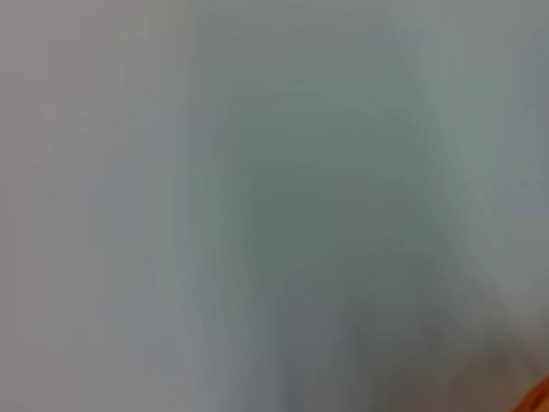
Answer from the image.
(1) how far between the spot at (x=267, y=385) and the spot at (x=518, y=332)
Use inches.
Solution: Roughly 4.4 inches.
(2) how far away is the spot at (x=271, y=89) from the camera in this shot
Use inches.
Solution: I'd say 10.7 inches.
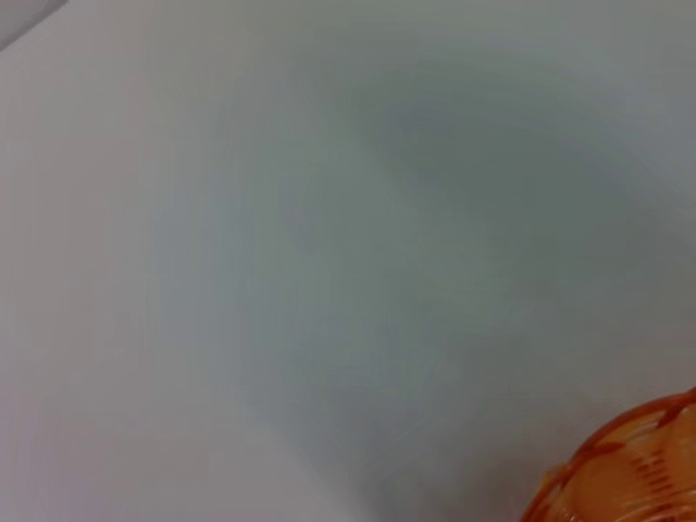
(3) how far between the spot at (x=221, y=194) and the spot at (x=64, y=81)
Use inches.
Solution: Roughly 3.5 inches.
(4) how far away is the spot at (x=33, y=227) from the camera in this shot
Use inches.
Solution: I'd say 10.2 inches.
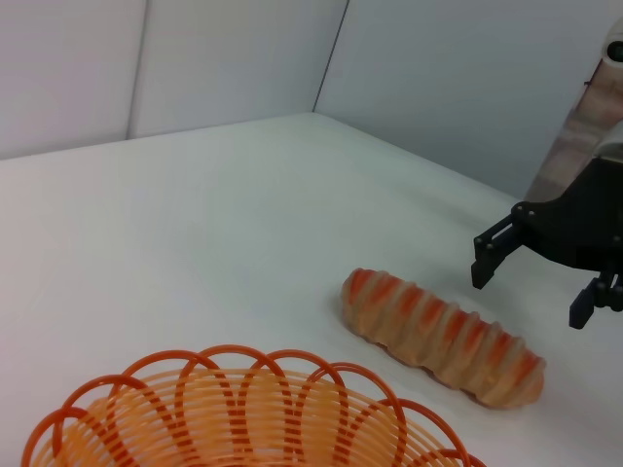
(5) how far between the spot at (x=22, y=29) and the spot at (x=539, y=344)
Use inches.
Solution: Roughly 18.1 inches.
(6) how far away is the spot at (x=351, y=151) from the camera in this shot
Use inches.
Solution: I'd say 31.1 inches.
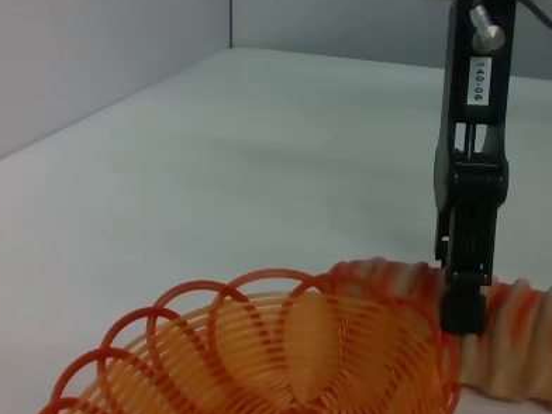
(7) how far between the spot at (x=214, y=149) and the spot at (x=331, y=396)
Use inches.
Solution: Roughly 12.2 inches.
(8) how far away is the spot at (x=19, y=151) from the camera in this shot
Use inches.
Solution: I'd say 24.7 inches.
